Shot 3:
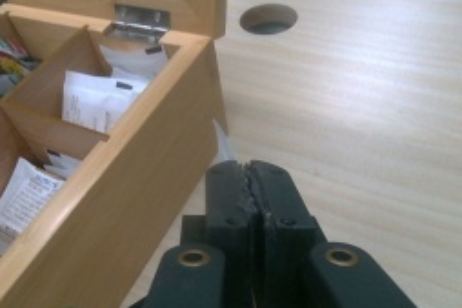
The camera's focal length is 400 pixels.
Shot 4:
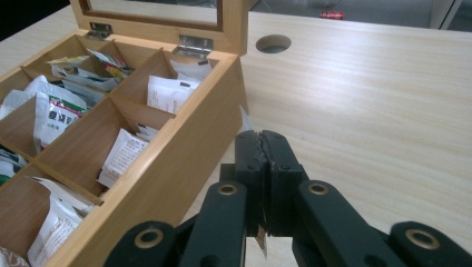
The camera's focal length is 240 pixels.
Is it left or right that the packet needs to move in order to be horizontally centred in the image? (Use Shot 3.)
right
